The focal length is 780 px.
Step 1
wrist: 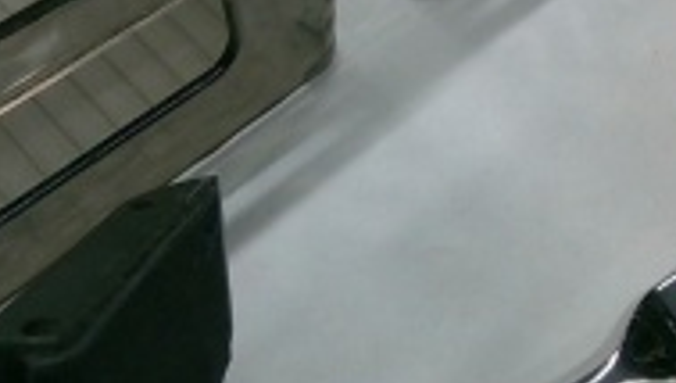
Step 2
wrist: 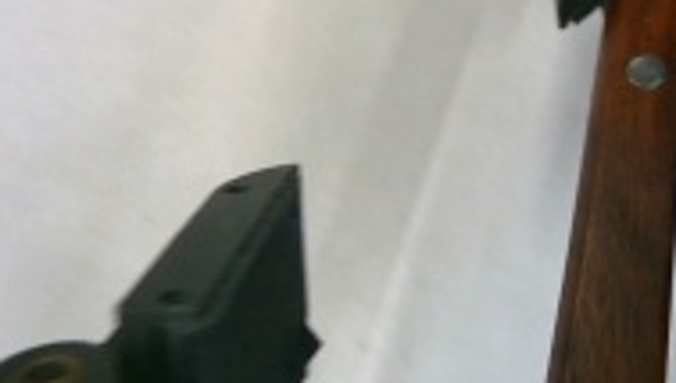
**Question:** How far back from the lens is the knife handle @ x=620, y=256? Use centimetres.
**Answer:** 10.6 centimeters.

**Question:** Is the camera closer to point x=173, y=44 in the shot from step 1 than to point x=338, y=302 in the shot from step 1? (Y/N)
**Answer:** N.

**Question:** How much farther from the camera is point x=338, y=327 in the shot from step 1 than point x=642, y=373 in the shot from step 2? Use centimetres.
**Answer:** 8.8 centimeters.

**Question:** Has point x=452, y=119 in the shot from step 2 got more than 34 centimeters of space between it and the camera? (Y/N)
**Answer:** N.

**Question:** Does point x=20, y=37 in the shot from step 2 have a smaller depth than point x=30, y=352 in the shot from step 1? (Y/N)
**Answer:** N.

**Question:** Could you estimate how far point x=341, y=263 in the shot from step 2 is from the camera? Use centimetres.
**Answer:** 18.4 centimeters.

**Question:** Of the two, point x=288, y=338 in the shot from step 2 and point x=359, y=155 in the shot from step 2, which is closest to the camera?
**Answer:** Point x=288, y=338 in the shot from step 2.

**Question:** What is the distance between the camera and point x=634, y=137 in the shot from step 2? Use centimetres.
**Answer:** 11.4 centimeters.

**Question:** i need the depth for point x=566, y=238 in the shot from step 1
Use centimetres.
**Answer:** 19.4 centimeters.

